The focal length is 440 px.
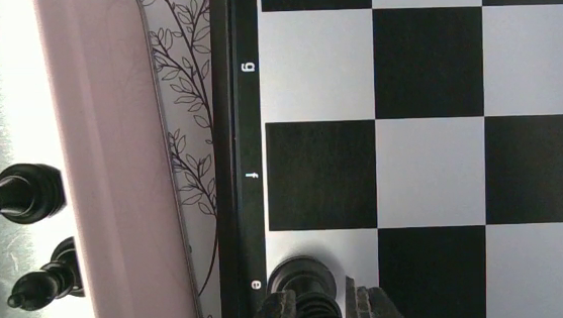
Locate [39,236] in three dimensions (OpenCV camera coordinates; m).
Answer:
(-0.079, 0.026, 0.150)

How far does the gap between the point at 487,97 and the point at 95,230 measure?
10.7 cm

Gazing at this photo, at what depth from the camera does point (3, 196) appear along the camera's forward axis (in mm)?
128

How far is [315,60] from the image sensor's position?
0.408 ft

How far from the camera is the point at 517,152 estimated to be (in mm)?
120

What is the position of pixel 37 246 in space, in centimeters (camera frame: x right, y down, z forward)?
(-8.0, 2.9, 15.0)

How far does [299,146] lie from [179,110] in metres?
0.045

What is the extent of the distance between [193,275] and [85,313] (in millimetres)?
39

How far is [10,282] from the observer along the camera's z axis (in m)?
0.150

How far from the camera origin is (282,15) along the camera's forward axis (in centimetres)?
12.5

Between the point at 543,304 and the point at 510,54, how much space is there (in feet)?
0.243

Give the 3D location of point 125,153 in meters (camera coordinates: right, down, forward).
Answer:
(-0.040, -0.001, 0.115)

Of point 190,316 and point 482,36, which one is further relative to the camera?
point 190,316

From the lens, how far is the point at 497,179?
12.1cm

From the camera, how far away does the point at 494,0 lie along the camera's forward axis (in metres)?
0.119

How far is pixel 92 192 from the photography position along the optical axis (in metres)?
0.097

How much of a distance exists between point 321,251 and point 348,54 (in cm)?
5.8

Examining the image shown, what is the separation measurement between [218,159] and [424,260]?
0.221 ft

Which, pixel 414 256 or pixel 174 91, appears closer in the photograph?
pixel 414 256

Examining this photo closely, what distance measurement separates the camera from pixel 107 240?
0.325 ft
